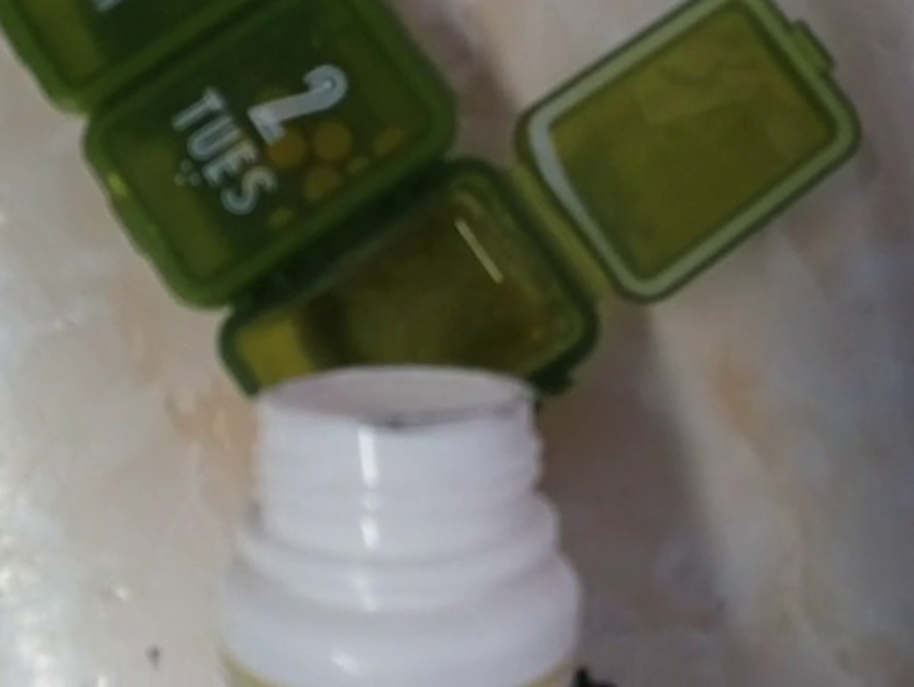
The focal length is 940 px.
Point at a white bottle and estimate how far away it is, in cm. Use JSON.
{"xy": [398, 565], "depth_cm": 7.3}
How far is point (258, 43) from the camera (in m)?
0.112
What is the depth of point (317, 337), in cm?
11.0
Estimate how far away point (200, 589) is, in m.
0.126
